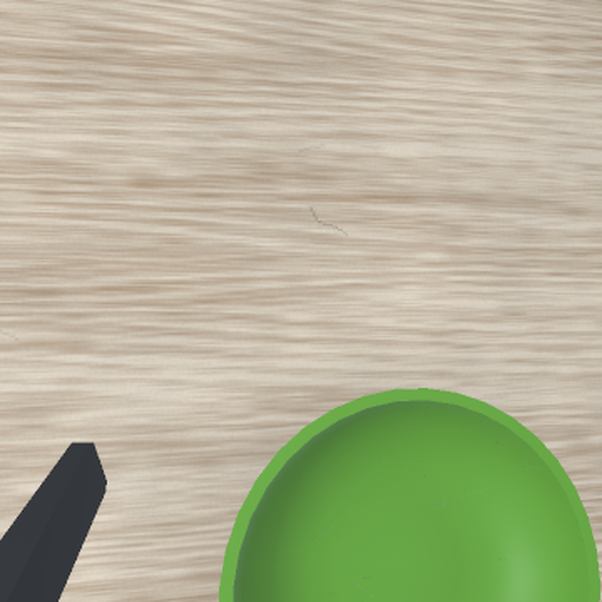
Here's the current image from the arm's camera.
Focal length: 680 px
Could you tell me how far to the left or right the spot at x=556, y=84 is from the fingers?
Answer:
Close to 0.056 m right.
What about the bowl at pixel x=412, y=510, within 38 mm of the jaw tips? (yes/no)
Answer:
No
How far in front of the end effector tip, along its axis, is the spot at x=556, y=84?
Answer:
0.155 m along the approach axis.
